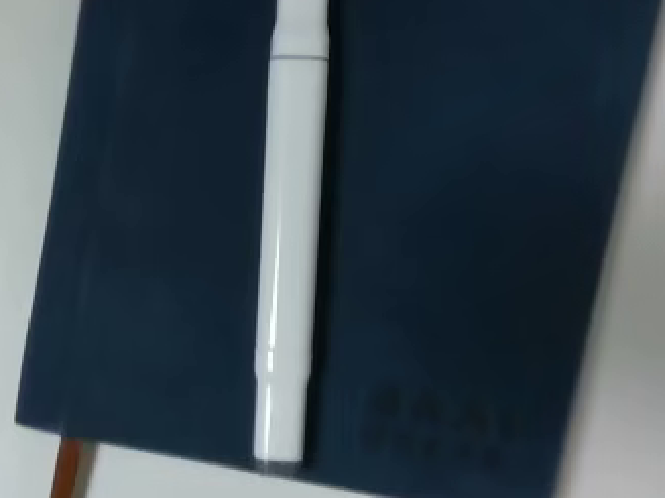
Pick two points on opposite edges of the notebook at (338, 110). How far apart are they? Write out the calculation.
Actual size ≈ 15.6 cm
Opposite edges: (74, 59), (623, 166)
Size in pixels = √((623 - 74)² + (166 - 59)²) = 559 px
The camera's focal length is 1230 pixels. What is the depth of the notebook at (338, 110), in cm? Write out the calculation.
Distance = focal length × actual size / size in pixels = 1230 × 15.6 / 559 = 34.3 cm
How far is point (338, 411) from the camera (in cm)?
35.2
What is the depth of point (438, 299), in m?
0.346
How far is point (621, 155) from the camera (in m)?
0.340
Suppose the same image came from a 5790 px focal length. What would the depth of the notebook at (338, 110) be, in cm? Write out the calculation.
Distance = focal length × actual size / size in pixels = 5790 × 15.6 / 559 = 161.6 cm
